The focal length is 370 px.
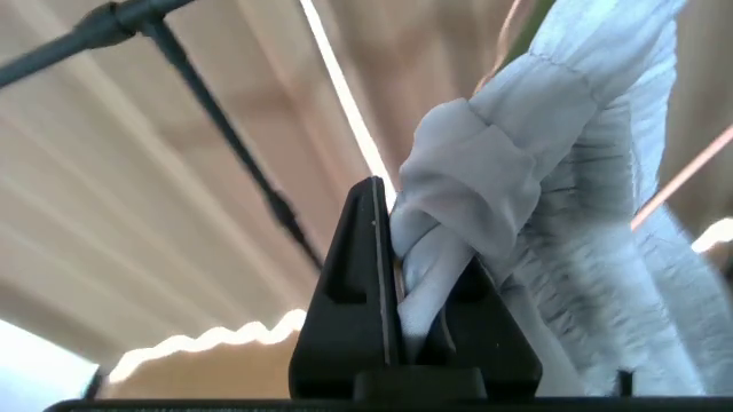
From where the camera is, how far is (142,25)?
35.0 centimetres

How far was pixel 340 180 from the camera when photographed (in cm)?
84.0

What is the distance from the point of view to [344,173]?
2.714 ft

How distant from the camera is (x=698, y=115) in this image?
68.9cm

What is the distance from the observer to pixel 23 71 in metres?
0.377

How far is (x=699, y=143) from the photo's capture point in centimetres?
74.0

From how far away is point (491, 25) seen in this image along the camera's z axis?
0.625 m

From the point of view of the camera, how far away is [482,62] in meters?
0.671

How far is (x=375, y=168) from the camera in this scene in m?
0.824
